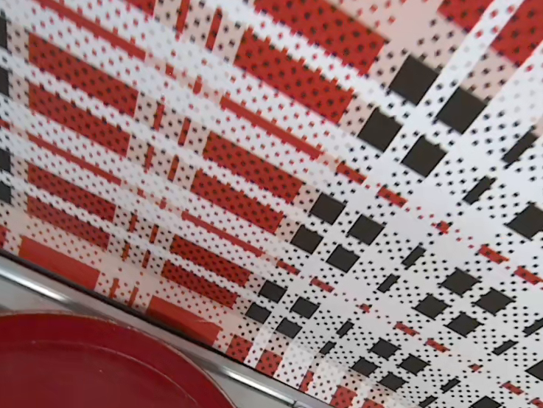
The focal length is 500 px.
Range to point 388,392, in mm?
448 mm.

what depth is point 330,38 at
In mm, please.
272 mm.

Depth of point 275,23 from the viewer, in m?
0.275 m.

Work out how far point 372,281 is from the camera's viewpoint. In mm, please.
370 mm.

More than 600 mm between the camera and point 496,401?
No.

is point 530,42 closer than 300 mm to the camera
Yes.

